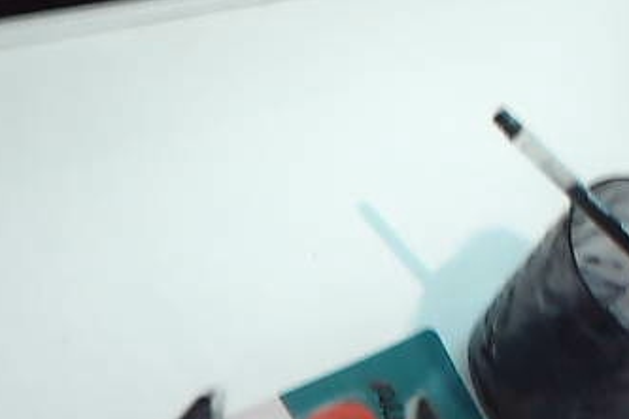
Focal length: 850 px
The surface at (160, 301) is 0 in above the tabletop.
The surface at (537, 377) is 2 in above the tabletop.
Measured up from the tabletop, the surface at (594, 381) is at 3 in.
